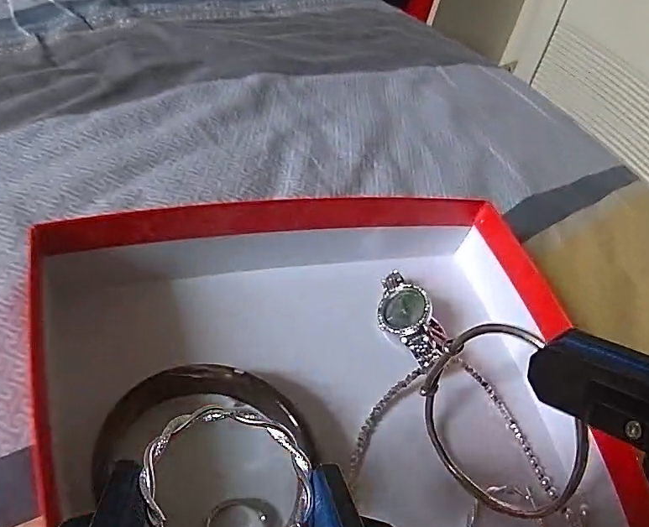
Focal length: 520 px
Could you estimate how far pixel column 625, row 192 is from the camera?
I'd estimate 0.416 m.
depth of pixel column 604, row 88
It's 1.023 m away.
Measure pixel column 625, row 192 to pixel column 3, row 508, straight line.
Just about 0.500 m.
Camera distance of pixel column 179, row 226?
Pixel column 179, row 226 sits about 0.190 m away.
